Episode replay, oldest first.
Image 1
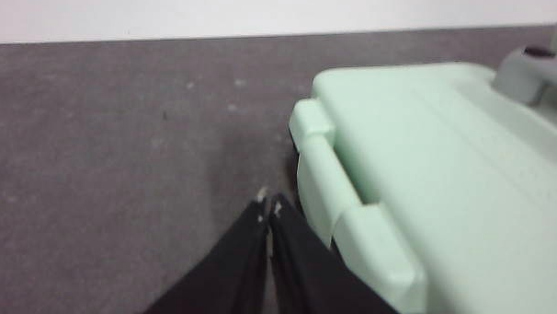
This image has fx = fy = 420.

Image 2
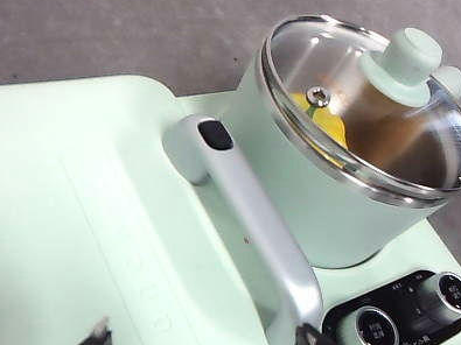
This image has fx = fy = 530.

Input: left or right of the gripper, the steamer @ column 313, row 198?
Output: Right
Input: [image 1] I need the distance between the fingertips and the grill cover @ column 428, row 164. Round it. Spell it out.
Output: Fourteen centimetres
